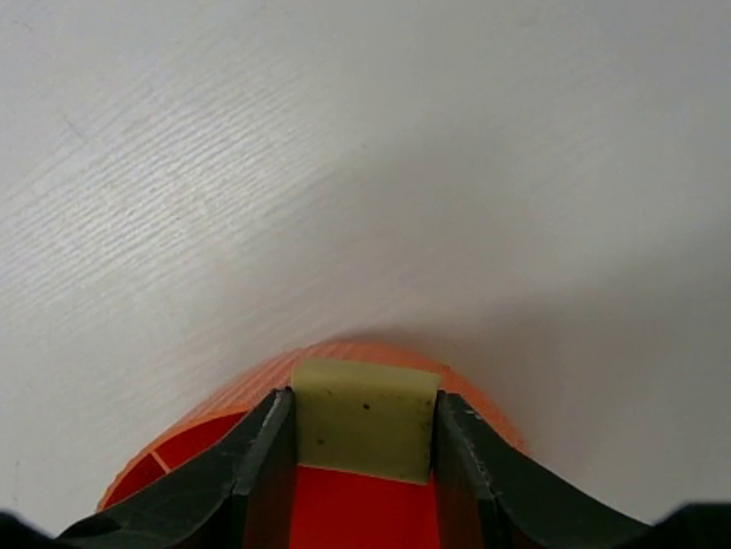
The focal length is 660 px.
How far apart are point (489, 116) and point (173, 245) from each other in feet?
0.44

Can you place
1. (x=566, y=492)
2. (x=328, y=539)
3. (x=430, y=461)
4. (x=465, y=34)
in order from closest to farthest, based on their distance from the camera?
1. (x=566, y=492)
2. (x=430, y=461)
3. (x=328, y=539)
4. (x=465, y=34)

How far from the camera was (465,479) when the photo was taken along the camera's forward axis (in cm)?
9.3

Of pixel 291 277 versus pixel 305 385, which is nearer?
pixel 305 385

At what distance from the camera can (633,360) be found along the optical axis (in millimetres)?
247

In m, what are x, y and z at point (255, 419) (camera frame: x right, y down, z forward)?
(-0.021, 0.027, 0.122)

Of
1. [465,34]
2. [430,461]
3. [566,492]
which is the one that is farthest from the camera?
[465,34]

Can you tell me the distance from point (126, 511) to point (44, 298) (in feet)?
0.77

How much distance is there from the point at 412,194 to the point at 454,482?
6.34 inches

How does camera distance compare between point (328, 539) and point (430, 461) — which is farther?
point (328, 539)

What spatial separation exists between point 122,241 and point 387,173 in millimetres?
114

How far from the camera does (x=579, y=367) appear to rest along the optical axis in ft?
0.82

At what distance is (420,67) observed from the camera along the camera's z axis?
0.25m

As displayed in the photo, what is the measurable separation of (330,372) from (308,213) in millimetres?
130

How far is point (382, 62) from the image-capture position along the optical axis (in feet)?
0.81

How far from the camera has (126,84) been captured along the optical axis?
26.5 cm

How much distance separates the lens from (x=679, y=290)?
241 mm

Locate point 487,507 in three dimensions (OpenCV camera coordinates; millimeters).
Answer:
(15, 29, 80)

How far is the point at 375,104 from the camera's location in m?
0.25

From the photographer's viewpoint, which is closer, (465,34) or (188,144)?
(465,34)

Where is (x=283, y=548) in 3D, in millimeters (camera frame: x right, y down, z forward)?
(-15, 51, 120)

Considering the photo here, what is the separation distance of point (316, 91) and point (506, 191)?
0.08m

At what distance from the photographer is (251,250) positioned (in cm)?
26.6
